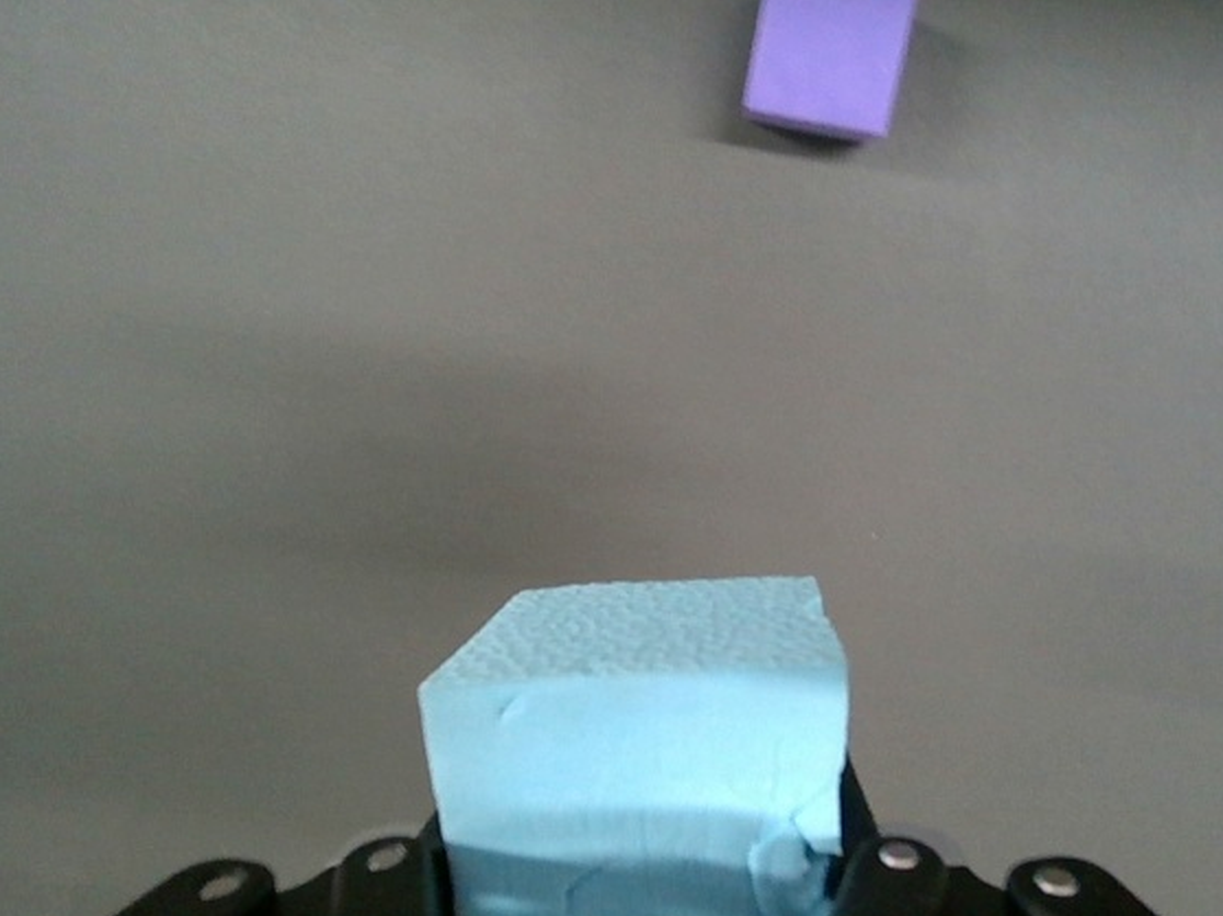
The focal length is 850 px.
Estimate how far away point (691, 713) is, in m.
0.11
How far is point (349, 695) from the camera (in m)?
0.53
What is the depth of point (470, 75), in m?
0.41
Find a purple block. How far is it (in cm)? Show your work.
Position in the image: (836, 23)
Opposite edges: (757, 35), (901, 61)
Size in the image = sqrt((901 - 757)^2 + (61 - 35)^2) = 146 px
Real size ≈ 6.1 cm
Distance from the camera = focal length * real size / size in the image = 850 * 6.1 / 146 = 35.5 cm
